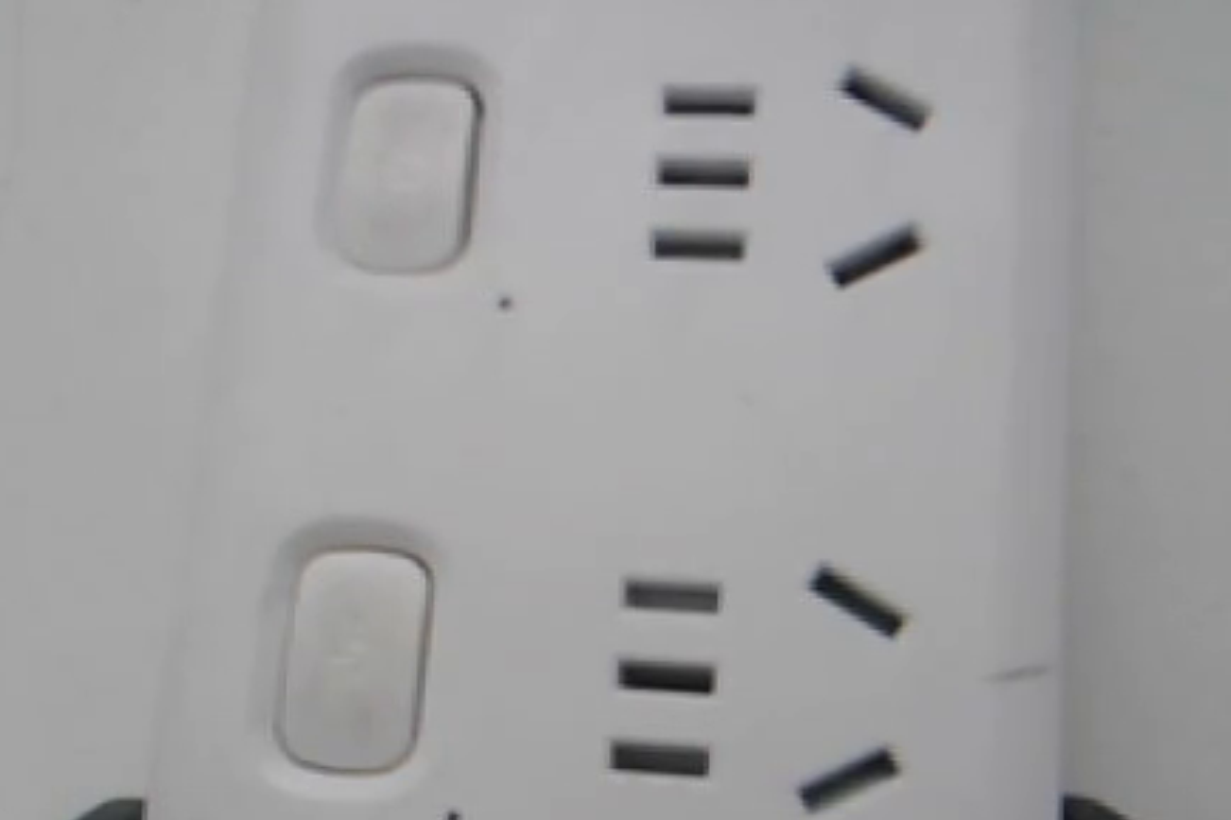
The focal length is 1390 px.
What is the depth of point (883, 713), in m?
0.104
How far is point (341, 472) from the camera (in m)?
0.113
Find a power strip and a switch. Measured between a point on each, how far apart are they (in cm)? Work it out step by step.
Power strip: at (605, 776), depth ~ 10.4 cm
Switch: at (353, 685), depth ~ 10.8 cm
Gap across the image ~ 2.1 cm
Depth gap = 10.8 - 10.4 = 0.4 cm
Total distance = sqrt(gap across the image**2 + depth gap**2) = sqrt(2.1**2 + 0.4**2) = 2.1 cm
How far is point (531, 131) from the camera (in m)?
0.119
